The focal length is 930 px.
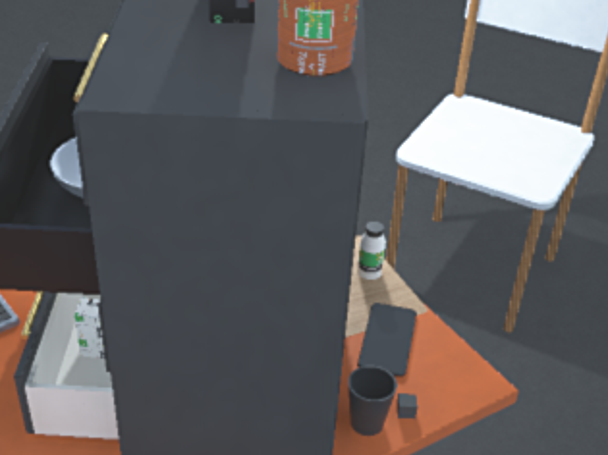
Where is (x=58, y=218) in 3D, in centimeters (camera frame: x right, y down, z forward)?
(-33.8, -1.2, 126.3)

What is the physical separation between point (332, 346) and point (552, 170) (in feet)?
5.03

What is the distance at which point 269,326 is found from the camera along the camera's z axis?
113.6cm

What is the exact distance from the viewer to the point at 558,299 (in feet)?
9.22

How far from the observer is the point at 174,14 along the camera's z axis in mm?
1151

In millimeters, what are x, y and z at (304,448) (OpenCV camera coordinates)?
(0, 306, 1274)

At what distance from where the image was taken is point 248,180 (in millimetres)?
1006

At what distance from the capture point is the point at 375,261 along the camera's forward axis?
1624 millimetres

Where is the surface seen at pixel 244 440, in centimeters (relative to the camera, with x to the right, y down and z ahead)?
(-8.3, 29.5, 126.9)

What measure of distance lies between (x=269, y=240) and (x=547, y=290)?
6.414 ft

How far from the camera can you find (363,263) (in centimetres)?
163.3

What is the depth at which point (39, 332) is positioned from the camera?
1316 millimetres

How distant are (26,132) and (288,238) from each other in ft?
1.56

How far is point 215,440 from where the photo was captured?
127.1cm

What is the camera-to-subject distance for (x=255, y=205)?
3.366 ft
